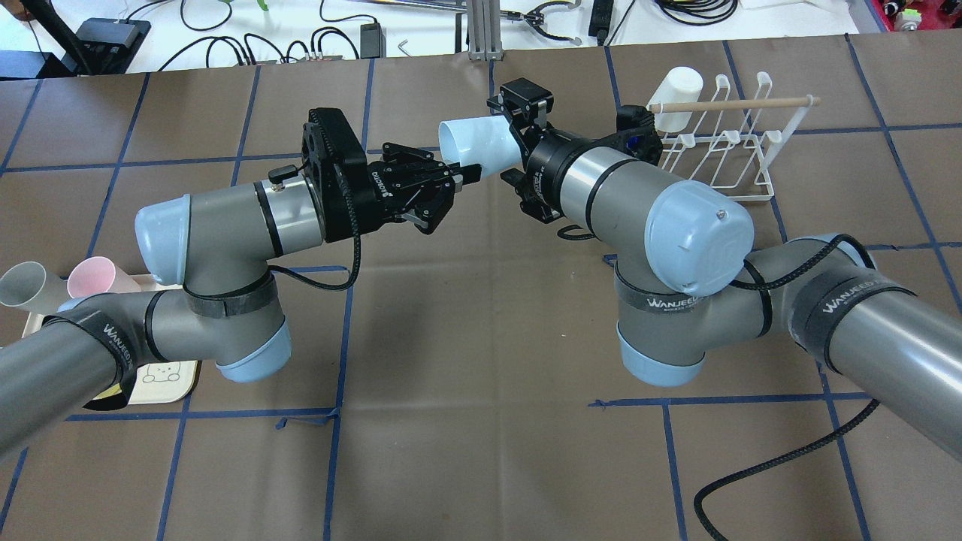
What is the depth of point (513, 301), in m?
0.856
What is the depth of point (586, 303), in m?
0.843
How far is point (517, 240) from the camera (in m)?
0.900
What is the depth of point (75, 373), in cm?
43.6
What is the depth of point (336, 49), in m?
1.214
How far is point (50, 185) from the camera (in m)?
1.004
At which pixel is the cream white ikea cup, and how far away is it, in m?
(682, 84), 0.817 m
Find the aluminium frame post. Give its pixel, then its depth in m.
(485, 45), 1.036 m
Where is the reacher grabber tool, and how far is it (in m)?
(533, 15), 1.210 m
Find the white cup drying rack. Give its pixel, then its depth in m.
(759, 159), 0.923 m
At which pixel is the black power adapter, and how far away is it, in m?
(600, 15), 1.191 m
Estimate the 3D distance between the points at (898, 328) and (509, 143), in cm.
39.9
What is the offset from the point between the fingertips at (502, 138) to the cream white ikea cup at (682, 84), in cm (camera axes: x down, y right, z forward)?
-13.3, 28.6, 19.6
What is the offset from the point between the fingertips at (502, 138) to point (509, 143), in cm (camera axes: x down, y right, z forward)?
1.0, 0.7, -1.7
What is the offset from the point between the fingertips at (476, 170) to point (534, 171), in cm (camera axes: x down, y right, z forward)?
1.9, 5.7, -9.4
